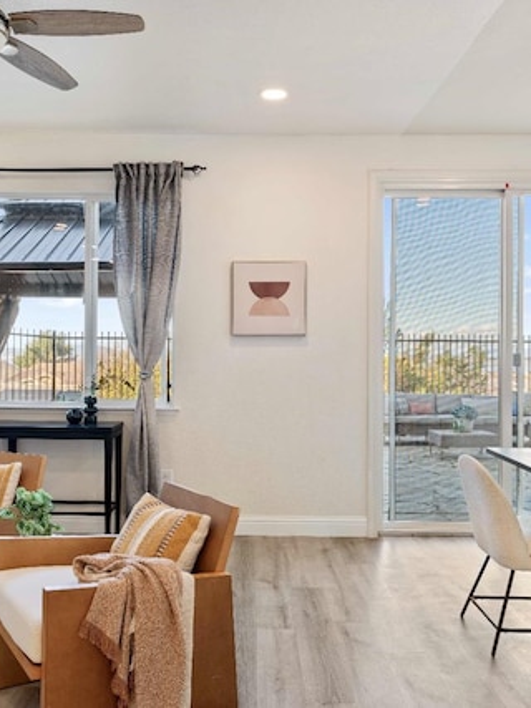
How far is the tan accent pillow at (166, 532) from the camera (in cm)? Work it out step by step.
Edge pixels: (124, 523), (200, 550)
Physical size ~ 27.2 cm
Apparent size = sqrt((200 - 124)**2 + (550 - 523)**2) = 81 px
Focal length ~ 670 px
Distance = focal length * physical size / apparent size = 670 * 27.2 / 81 = 225.0 cm
